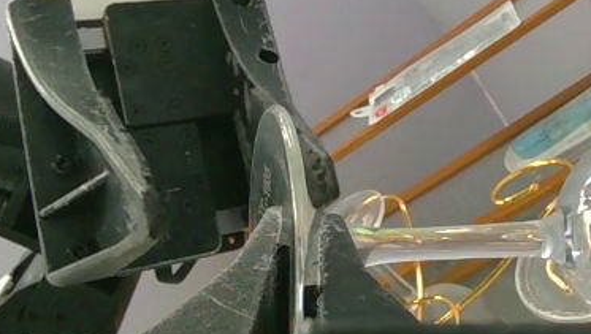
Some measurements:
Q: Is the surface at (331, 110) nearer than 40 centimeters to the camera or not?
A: no
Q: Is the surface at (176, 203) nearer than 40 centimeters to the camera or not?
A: yes
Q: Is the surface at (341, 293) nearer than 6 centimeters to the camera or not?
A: no
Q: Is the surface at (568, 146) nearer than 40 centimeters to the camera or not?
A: no
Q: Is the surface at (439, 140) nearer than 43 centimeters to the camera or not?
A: no
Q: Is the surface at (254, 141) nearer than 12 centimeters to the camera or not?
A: no
